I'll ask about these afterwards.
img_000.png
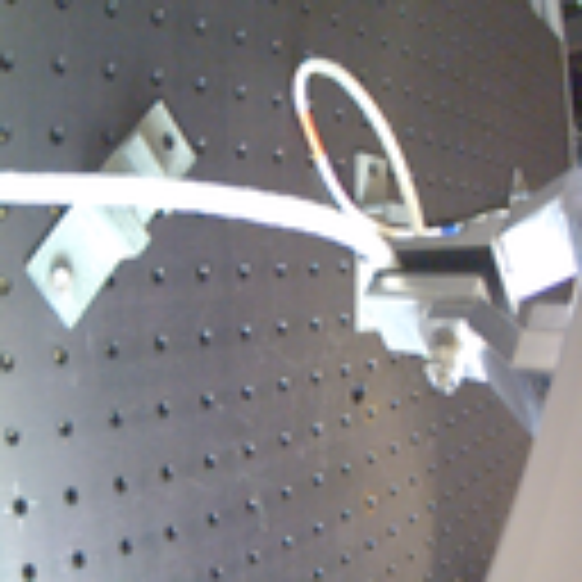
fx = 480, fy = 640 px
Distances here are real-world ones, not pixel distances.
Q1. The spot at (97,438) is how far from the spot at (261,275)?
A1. Around 11.0 centimetres, point to point.

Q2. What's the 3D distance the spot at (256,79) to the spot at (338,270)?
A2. I get 10.3 centimetres.

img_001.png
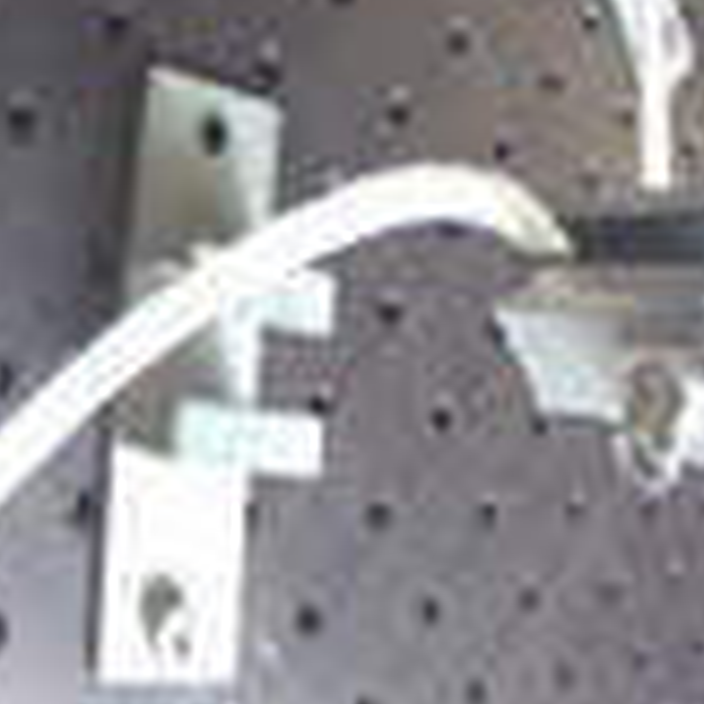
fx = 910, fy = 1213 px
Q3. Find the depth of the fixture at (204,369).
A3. About 16.0 centimetres.

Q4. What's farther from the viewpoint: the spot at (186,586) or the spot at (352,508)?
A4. The spot at (352,508) is further.

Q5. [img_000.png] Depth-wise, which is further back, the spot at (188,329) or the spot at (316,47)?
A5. I think the spot at (316,47).

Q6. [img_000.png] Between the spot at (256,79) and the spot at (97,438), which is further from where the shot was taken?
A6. My answer is the spot at (256,79).

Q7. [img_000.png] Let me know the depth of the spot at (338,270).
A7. The depth is 30.2 centimetres.

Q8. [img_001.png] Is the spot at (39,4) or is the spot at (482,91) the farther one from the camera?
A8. The spot at (482,91) lies farther out.

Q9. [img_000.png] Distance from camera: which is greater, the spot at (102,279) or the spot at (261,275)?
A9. The spot at (261,275) is further.

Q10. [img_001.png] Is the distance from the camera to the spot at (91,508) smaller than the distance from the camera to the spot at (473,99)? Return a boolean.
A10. true

